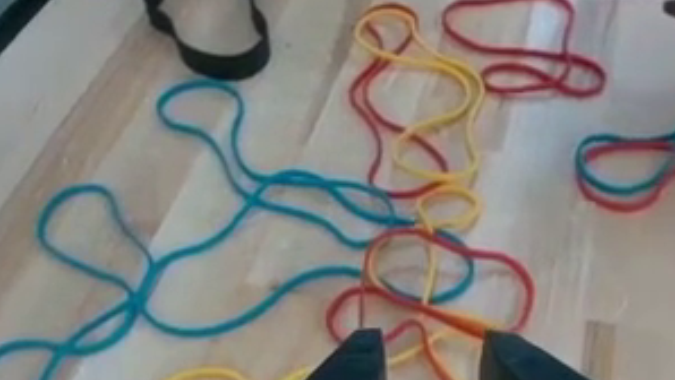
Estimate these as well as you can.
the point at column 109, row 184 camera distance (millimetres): 336
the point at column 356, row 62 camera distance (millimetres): 380
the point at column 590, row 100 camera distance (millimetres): 345
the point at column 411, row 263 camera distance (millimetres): 290
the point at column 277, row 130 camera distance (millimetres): 350
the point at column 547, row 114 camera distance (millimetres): 341
